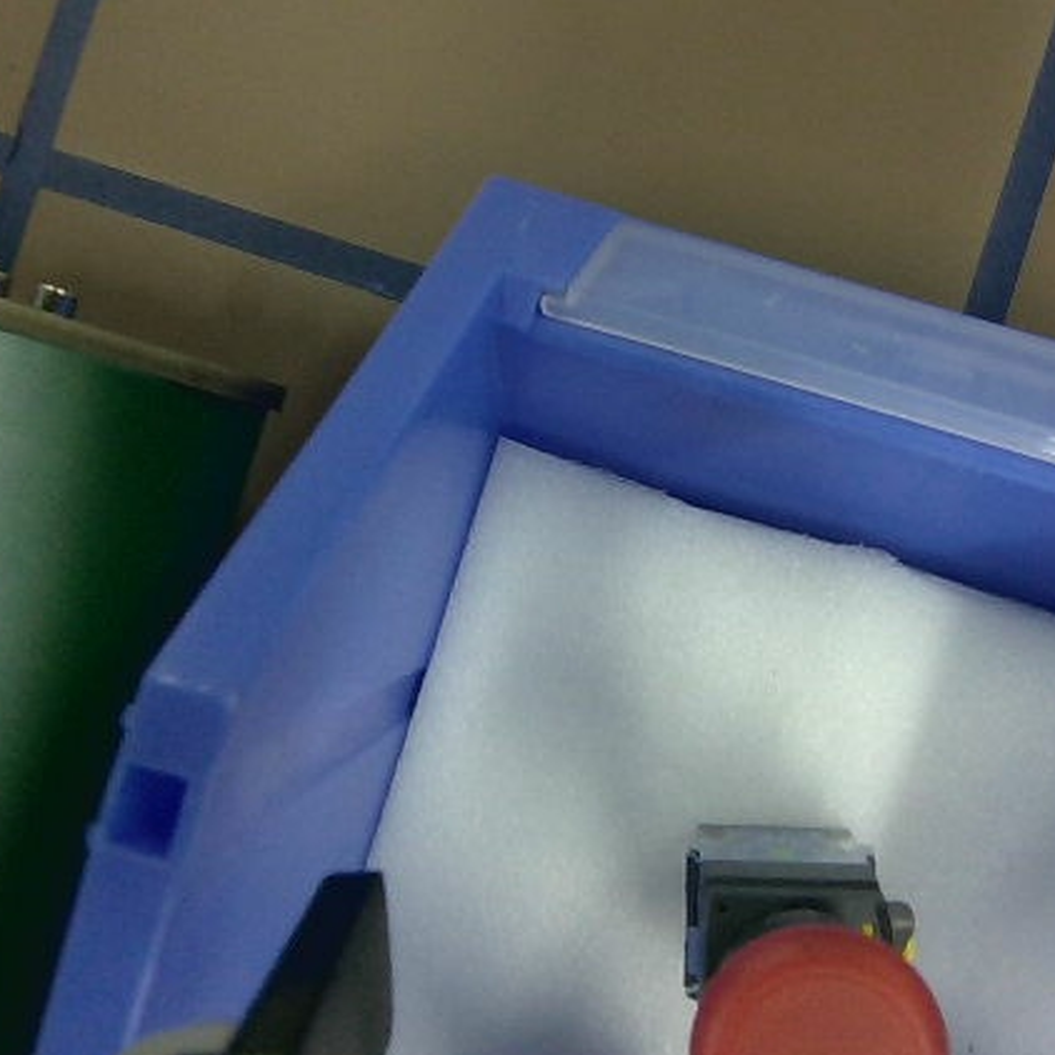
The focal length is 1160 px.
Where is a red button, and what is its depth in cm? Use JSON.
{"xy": [806, 998], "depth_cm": 17.1}
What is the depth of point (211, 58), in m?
0.284
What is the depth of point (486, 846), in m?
0.245
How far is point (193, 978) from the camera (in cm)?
15.7
